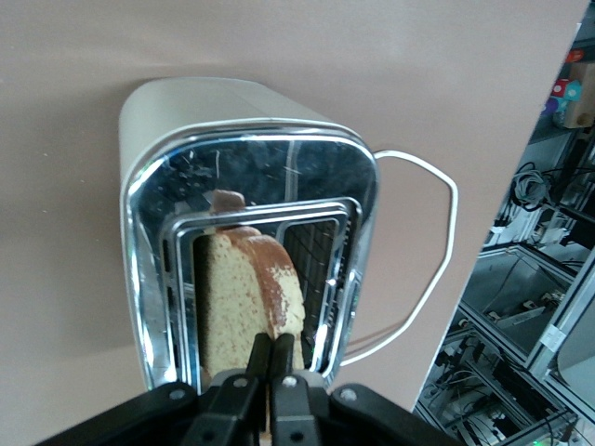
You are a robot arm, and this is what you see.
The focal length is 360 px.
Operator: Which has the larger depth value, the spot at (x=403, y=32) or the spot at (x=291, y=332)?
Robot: spot at (x=403, y=32)
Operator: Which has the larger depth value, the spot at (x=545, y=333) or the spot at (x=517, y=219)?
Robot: spot at (x=517, y=219)
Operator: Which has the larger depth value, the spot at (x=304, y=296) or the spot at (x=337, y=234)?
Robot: spot at (x=304, y=296)
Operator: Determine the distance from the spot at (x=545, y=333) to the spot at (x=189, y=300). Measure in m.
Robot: 1.307
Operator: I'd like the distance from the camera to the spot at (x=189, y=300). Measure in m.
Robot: 0.208
